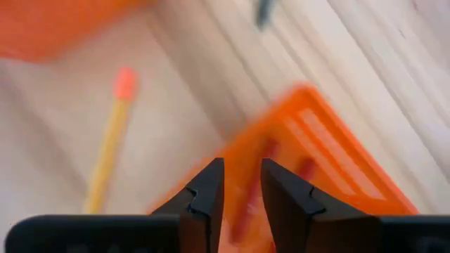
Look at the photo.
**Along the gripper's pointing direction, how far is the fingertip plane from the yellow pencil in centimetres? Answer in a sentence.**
That'd be 9.0cm.

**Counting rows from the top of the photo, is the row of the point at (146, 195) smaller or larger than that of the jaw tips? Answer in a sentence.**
The row number is larger for the point at (146, 195).

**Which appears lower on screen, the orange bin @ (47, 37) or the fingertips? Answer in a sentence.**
In the picture, the fingertips appear lower than the orange bin @ (47, 37).

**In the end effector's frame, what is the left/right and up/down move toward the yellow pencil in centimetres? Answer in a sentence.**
Go 9.1cm left and 2.0cm up.

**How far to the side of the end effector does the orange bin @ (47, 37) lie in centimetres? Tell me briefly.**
Best guess: 13.8cm left.

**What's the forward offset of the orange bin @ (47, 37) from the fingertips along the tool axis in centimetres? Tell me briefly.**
About 8.0cm.

